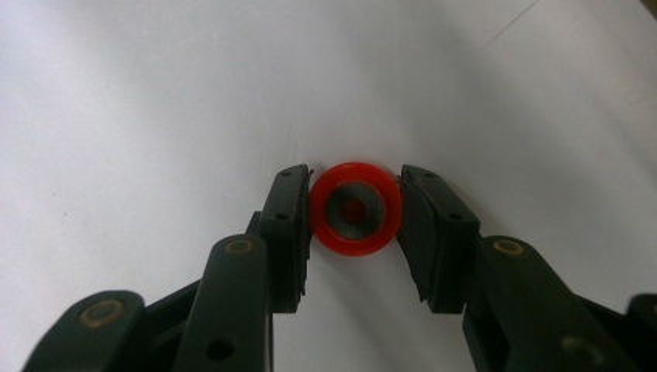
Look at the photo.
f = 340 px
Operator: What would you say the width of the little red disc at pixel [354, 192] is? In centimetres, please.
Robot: 2.4 centimetres.
